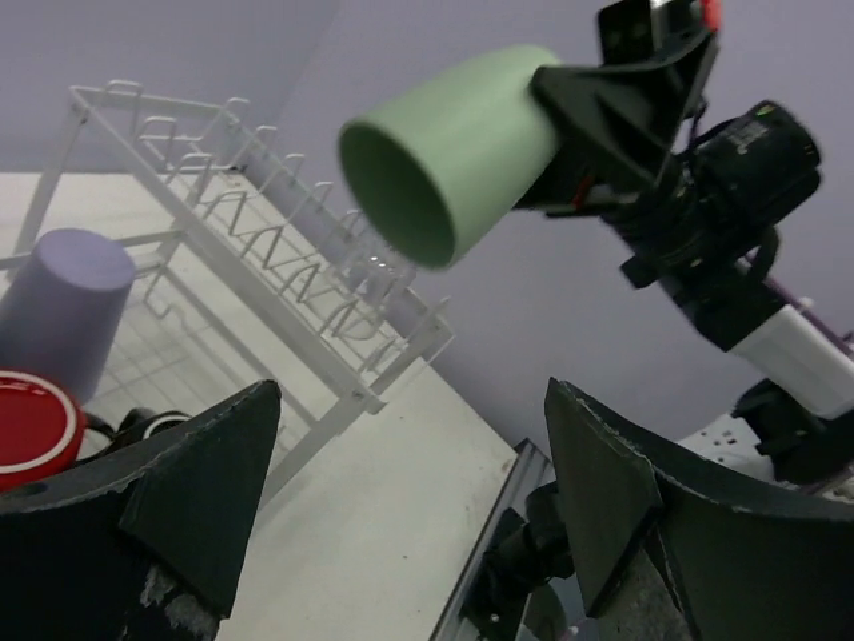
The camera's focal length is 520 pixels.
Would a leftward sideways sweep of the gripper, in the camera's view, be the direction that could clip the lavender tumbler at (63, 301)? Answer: yes
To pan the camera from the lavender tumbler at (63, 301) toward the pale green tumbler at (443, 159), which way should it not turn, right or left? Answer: left
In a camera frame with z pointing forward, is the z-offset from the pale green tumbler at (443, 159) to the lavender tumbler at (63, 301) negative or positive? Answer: positive
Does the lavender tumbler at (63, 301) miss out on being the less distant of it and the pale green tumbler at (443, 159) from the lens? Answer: yes
